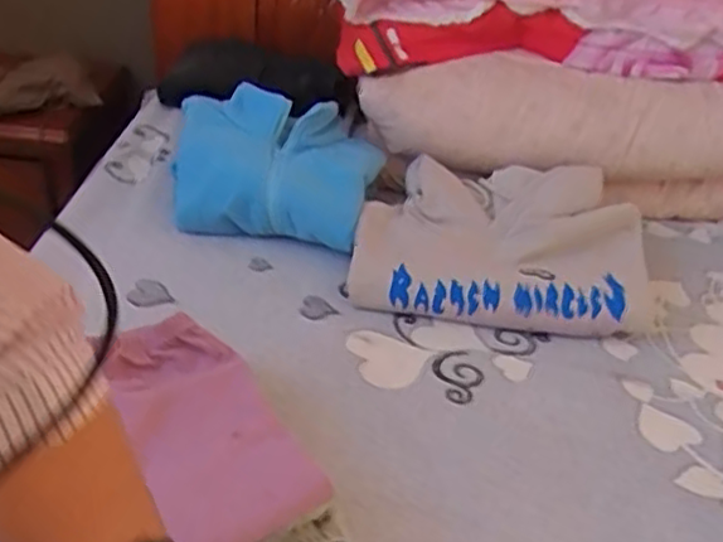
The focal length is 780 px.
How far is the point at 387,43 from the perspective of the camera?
1070mm

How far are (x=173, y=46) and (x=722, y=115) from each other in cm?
94.1

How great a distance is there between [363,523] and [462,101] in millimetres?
620

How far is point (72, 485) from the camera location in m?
0.339

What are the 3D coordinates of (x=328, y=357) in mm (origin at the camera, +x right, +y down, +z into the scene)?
(-37, 97, 868)

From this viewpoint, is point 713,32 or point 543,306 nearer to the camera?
point 543,306

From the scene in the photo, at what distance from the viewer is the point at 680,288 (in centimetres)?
104.8

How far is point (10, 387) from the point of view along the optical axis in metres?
0.336

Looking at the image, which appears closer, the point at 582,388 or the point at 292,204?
the point at 582,388

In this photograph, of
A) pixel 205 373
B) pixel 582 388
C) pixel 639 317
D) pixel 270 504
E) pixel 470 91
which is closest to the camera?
pixel 270 504

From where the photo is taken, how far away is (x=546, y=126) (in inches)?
42.30

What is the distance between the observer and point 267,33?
1.507 meters

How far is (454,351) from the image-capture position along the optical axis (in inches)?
35.04

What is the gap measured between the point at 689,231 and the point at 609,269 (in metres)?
0.320

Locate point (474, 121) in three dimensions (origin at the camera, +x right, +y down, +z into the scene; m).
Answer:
(0.156, -0.207, 1.075)

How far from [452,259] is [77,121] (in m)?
0.904

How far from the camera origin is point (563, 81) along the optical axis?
1105 millimetres

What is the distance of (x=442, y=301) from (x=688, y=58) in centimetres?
51.8

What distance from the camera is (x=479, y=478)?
73.0 cm

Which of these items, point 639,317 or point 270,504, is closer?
point 270,504

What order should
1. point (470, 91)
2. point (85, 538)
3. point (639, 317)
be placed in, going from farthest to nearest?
1. point (470, 91)
2. point (639, 317)
3. point (85, 538)

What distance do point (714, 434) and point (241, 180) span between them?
0.648 meters

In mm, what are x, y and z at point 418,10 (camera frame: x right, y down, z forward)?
(83, -375, 1119)
